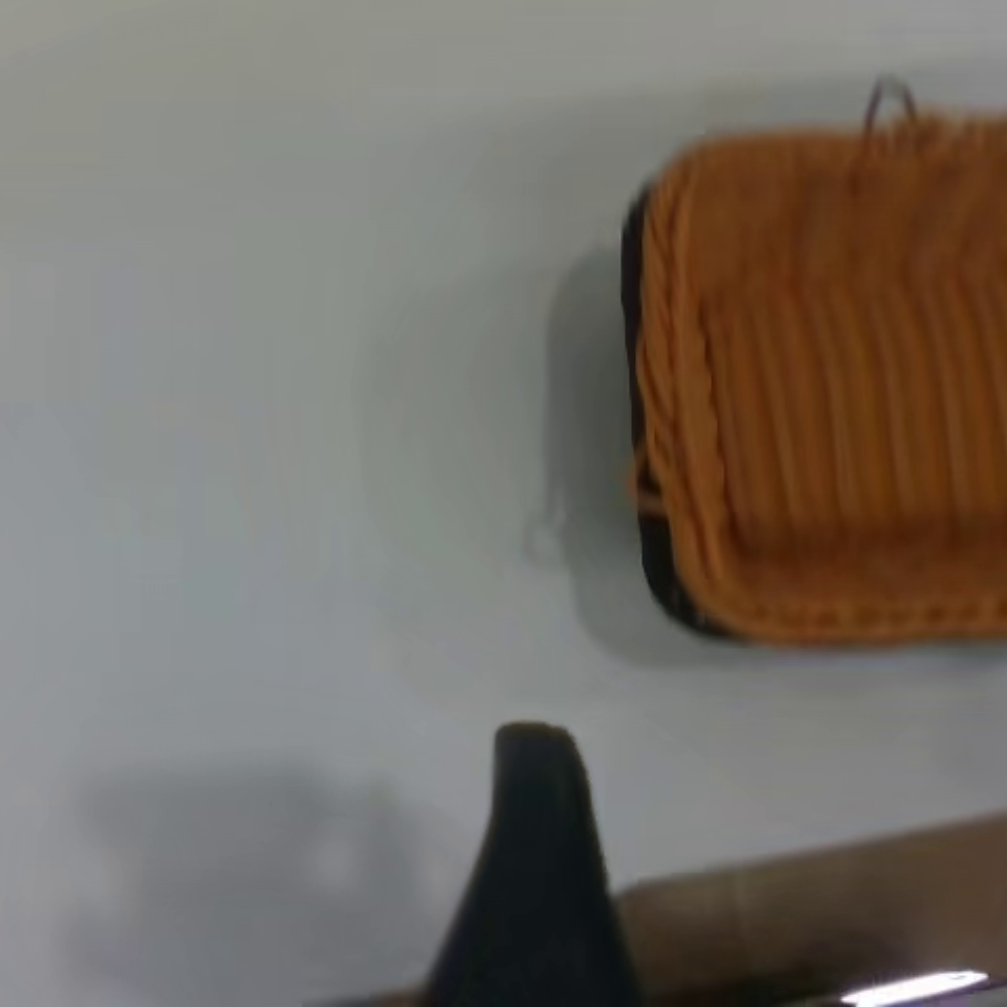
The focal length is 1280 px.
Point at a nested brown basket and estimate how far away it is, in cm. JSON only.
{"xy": [852, 378], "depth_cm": 57.4}
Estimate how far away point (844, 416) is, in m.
0.569
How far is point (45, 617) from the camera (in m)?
0.578
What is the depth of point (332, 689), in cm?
57.7
